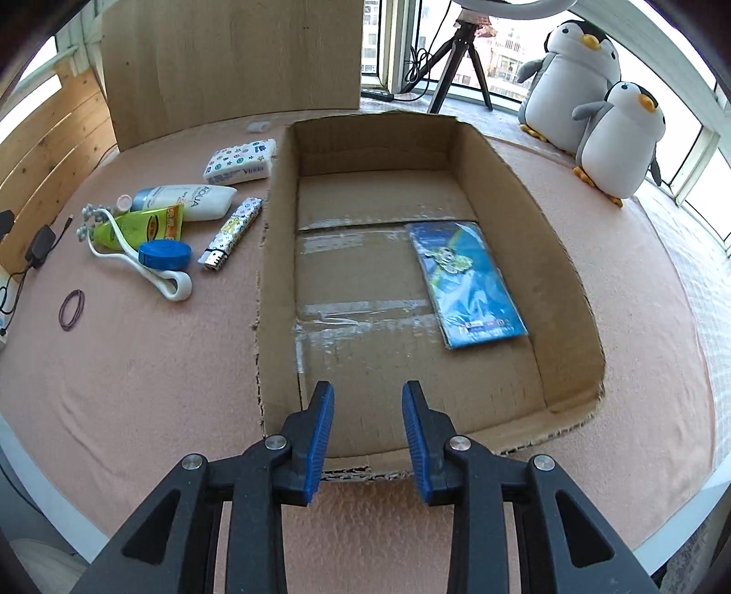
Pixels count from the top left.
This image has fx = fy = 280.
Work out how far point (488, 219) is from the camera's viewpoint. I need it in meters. 0.217 meters
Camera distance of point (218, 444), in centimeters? 14.5 centimeters
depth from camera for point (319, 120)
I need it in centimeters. 21.6 centimeters
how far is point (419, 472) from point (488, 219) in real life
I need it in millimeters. 211 millimeters
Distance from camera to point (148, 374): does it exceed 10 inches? nope
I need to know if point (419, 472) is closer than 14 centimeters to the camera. yep
